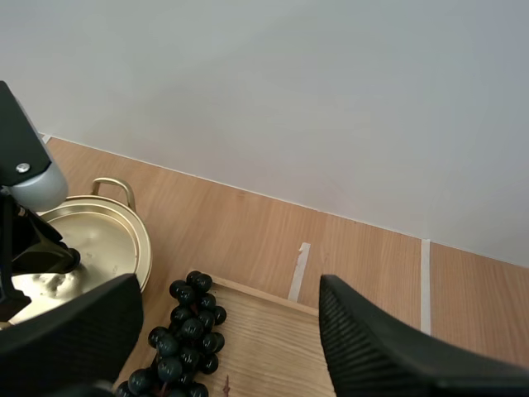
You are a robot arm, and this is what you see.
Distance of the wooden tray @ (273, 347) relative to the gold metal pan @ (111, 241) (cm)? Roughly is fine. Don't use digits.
twenty-one centimetres
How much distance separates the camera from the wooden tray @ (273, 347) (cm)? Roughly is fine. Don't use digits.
thirty-six centimetres
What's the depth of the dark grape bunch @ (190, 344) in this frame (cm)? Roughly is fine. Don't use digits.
thirty-one centimetres
